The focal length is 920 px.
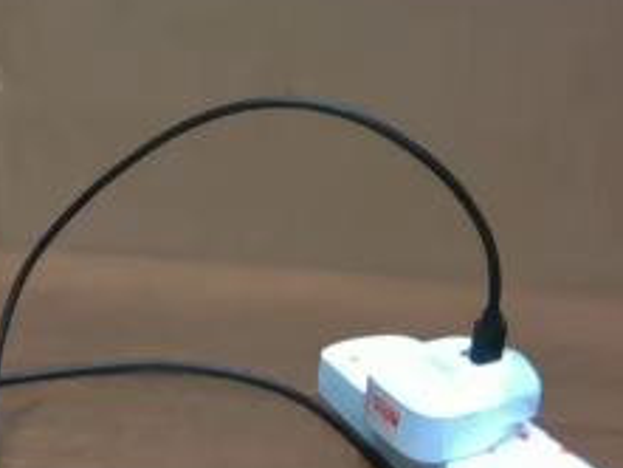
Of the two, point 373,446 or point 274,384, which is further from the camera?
point 274,384

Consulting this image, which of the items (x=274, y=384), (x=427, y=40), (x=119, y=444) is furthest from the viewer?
(x=427, y=40)

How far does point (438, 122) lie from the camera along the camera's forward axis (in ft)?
1.978

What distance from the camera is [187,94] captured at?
0.590 meters

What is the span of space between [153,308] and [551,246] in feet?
0.846

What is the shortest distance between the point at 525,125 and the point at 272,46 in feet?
0.527

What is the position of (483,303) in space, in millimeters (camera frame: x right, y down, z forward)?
(102, 44, 611)

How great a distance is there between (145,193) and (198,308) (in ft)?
0.325

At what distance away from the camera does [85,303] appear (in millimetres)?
551

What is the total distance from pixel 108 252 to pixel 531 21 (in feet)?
0.974

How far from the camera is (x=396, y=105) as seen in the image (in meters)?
0.598

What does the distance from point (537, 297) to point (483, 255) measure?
0.137 ft

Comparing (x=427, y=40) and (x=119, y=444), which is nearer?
(x=119, y=444)

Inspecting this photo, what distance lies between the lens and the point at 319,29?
0.580 meters

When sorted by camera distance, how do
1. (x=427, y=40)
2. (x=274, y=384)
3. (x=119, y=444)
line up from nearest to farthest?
(x=119, y=444) < (x=274, y=384) < (x=427, y=40)

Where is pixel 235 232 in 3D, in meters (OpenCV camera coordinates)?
(-0.053, -0.001, 0.623)

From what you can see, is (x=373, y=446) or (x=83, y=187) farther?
(x=83, y=187)

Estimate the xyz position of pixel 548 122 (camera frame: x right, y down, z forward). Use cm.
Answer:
(13.6, -6.6, 60.6)

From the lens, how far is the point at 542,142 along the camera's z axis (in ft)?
2.002

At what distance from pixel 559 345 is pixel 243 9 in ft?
0.884

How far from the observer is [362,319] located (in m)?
0.571

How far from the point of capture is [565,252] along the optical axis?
63.6 cm

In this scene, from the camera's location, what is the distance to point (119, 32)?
574 mm
